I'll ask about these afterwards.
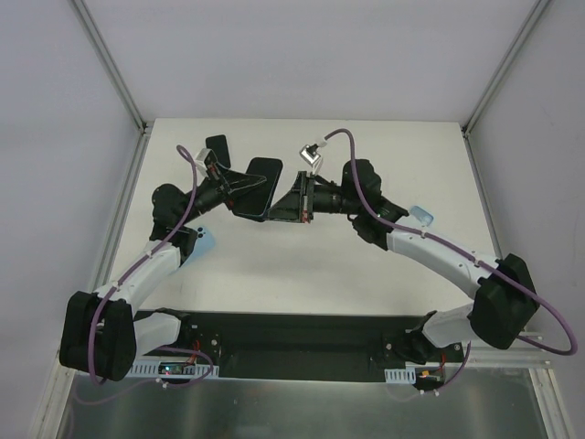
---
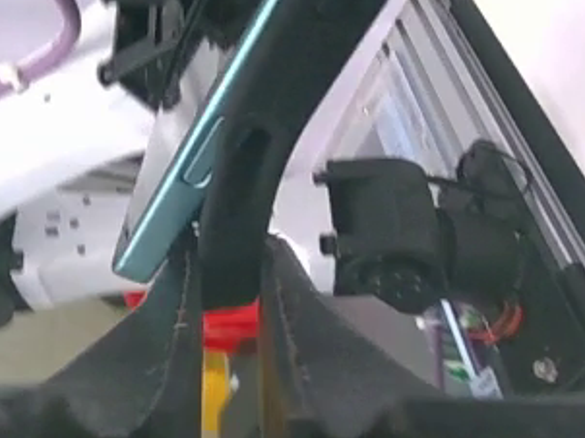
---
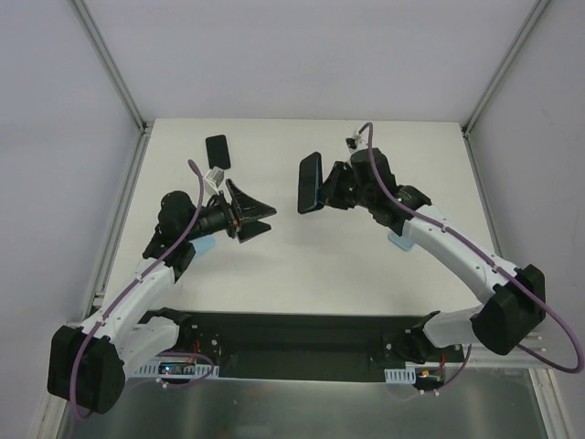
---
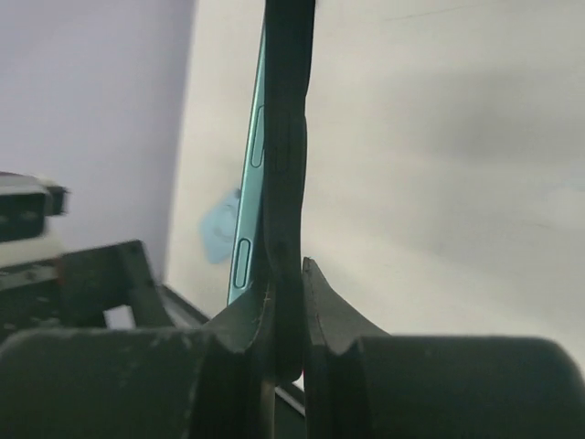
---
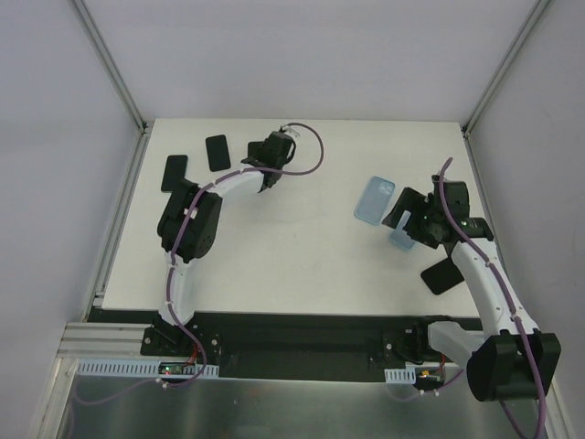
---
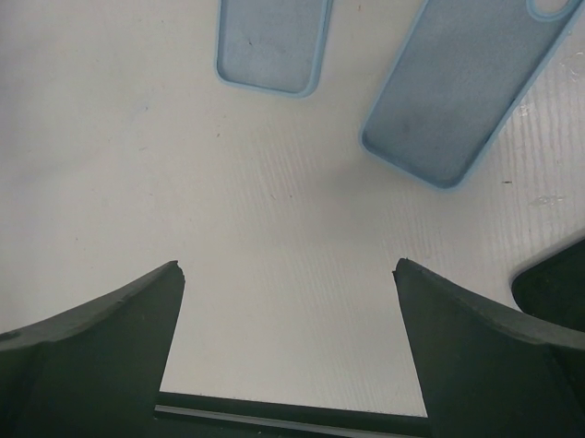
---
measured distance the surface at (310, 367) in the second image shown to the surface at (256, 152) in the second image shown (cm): 3.3
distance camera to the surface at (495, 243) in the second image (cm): 50.2
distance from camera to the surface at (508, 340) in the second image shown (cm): 51.8
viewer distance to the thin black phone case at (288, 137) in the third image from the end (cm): 9.6
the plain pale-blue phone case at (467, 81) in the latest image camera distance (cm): 21.5
